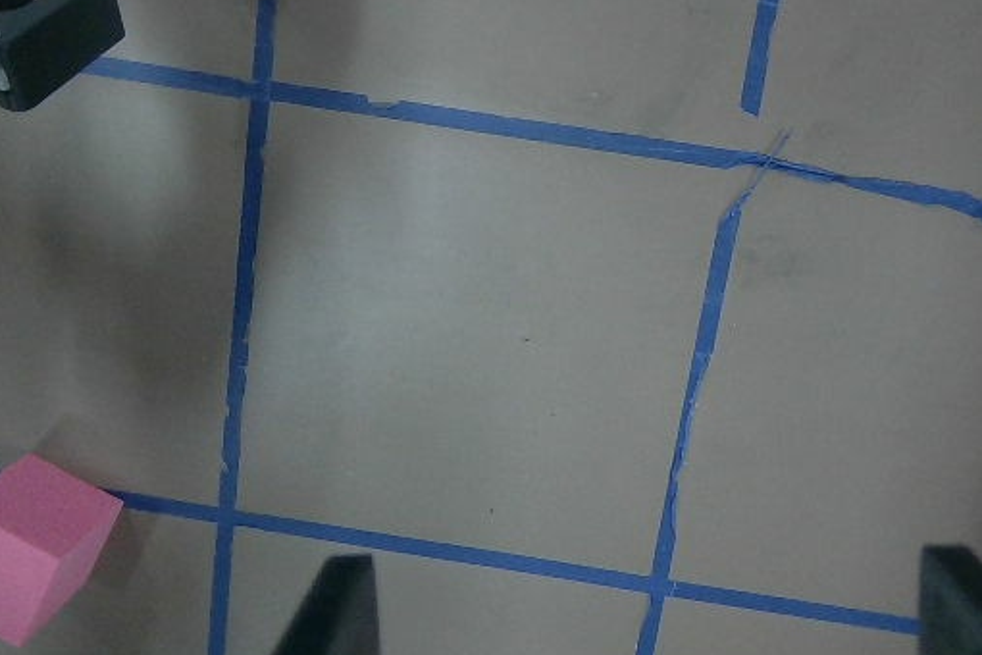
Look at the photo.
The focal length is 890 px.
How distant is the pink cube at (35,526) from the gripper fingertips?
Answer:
16.3 inches
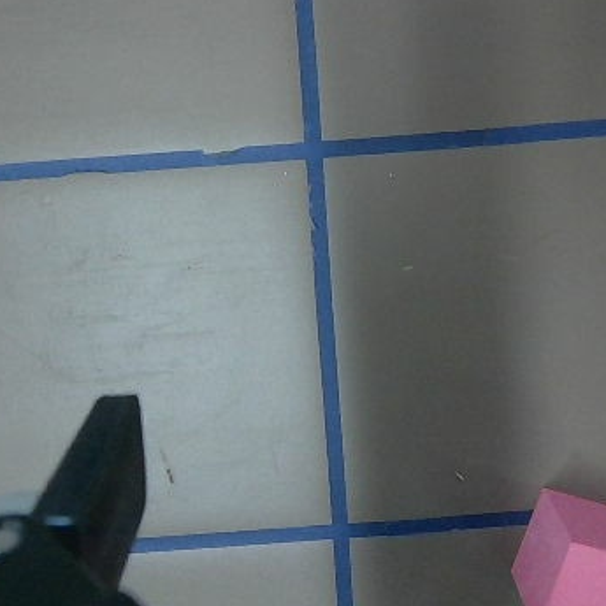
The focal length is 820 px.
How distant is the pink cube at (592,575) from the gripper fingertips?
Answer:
14.0 inches
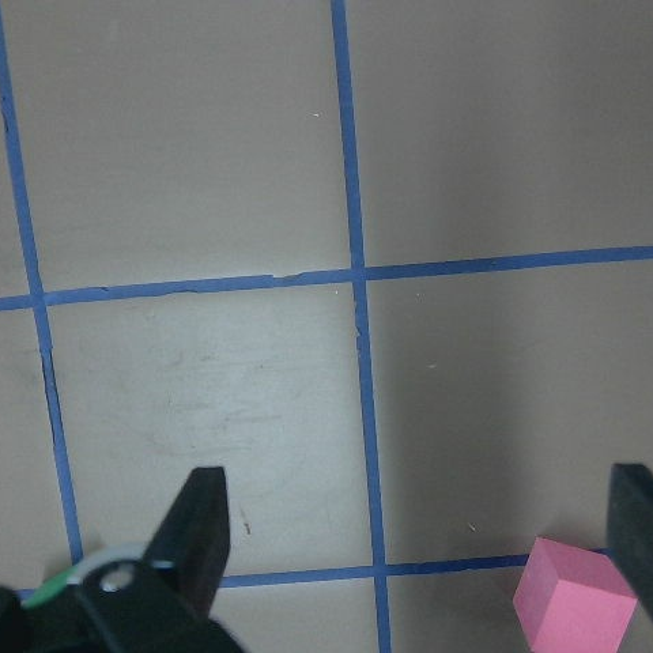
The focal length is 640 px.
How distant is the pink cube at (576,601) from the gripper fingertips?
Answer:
13.9 inches
